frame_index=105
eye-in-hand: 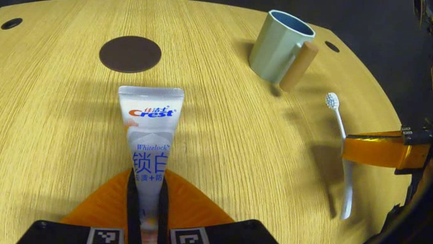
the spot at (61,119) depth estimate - 17 cm
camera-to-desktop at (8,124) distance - 14 cm
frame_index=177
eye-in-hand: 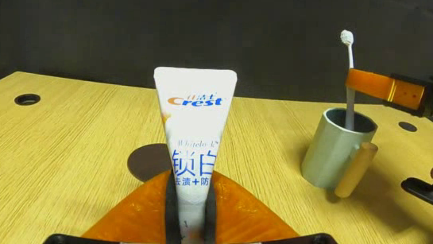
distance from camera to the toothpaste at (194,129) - 11 cm
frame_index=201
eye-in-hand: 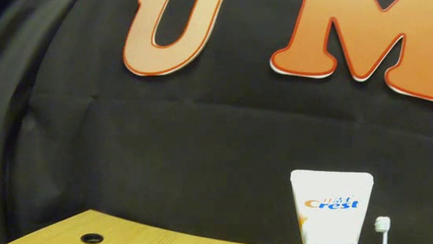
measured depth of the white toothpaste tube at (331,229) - 9 cm
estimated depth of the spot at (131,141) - 60 cm
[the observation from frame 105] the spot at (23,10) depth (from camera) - 26 cm
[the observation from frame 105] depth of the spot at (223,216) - 10 cm
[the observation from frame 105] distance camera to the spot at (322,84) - 39 cm
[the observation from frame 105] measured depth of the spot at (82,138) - 17 cm
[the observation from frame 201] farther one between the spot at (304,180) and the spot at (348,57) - The spot at (348,57)
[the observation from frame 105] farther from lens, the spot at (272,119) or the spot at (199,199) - The spot at (272,119)
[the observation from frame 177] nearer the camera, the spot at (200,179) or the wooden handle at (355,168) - The spot at (200,179)
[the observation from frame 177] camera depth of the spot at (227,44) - 55 cm
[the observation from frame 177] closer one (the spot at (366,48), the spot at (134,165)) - The spot at (134,165)
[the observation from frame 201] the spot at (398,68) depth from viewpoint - 41 cm
